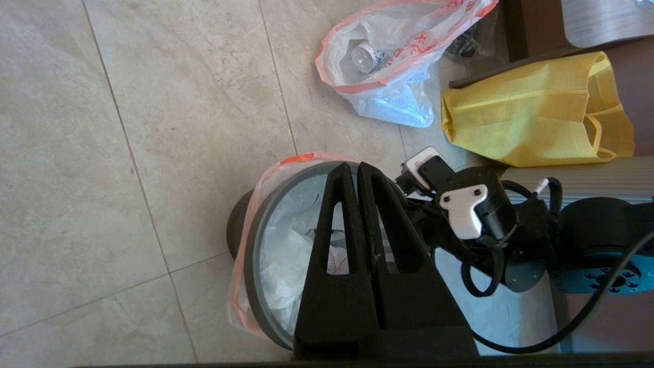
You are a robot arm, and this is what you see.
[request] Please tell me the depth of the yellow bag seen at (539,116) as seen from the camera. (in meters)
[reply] Around 0.754m.
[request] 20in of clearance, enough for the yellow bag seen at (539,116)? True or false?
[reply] True.
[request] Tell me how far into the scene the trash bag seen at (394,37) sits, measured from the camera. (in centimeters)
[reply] Around 69.7cm.
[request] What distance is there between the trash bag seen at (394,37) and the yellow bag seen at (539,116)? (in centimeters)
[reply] Around 38.2cm.
